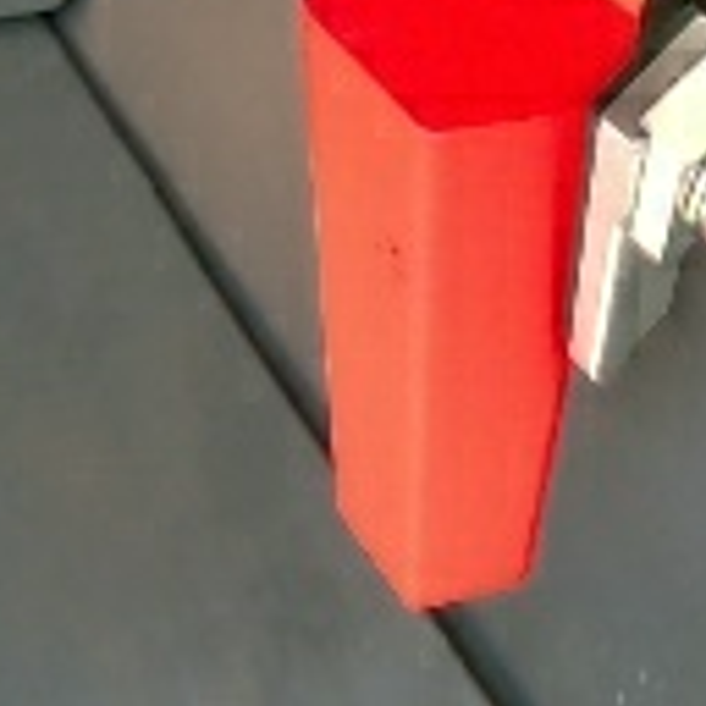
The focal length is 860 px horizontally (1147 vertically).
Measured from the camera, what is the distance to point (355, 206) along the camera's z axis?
0.13 meters

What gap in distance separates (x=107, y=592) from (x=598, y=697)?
0.671 ft

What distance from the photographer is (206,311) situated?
16.04 inches

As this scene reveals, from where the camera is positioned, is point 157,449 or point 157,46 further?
point 157,46

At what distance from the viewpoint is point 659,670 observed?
30.8 centimetres

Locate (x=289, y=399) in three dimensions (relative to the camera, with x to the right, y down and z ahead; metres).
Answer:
(-0.027, 0.016, 0.393)

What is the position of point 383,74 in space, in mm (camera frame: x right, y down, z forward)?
(4, -27, 112)

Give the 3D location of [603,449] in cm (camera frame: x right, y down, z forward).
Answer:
(9.3, 2.7, 31.0)

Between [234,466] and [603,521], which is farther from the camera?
[234,466]

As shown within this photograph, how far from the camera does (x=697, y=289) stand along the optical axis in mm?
281

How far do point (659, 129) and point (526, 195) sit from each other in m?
0.02

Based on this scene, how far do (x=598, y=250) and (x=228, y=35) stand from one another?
1.017ft

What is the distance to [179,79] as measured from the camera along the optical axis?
418mm

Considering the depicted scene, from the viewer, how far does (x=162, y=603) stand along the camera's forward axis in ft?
1.21

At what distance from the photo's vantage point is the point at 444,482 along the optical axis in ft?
0.49

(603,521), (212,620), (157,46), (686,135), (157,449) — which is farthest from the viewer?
(157,46)

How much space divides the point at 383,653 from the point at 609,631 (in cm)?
9.3

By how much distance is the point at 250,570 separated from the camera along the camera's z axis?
1.211 ft

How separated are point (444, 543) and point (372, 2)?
0.08 meters

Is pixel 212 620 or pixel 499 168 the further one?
pixel 212 620

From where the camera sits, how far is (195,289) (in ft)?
1.35

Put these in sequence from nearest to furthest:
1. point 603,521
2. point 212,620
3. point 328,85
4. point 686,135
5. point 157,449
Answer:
1. point 686,135
2. point 328,85
3. point 603,521
4. point 212,620
5. point 157,449

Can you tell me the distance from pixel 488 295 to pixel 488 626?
24.8 centimetres
